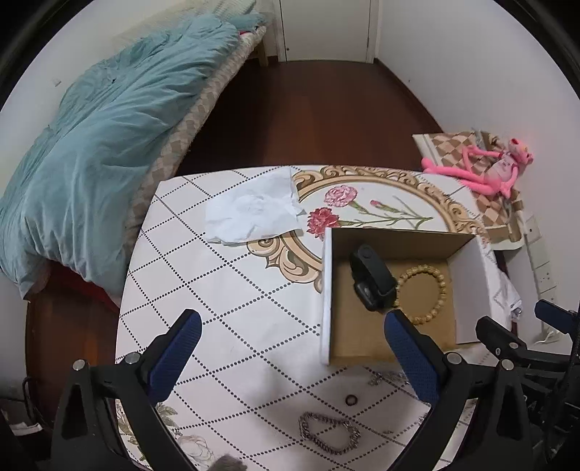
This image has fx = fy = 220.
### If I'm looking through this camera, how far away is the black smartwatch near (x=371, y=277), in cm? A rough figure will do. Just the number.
20

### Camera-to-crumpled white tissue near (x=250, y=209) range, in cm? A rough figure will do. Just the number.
29

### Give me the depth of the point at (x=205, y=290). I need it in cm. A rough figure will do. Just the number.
25

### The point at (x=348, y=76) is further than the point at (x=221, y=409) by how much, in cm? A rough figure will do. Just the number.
117

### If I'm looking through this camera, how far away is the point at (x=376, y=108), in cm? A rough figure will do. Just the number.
112

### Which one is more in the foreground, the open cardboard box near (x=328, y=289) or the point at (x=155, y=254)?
open cardboard box near (x=328, y=289)

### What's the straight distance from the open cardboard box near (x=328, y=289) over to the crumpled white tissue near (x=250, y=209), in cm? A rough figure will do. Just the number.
16

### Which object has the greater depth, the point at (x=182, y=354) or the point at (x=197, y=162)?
point at (x=197, y=162)

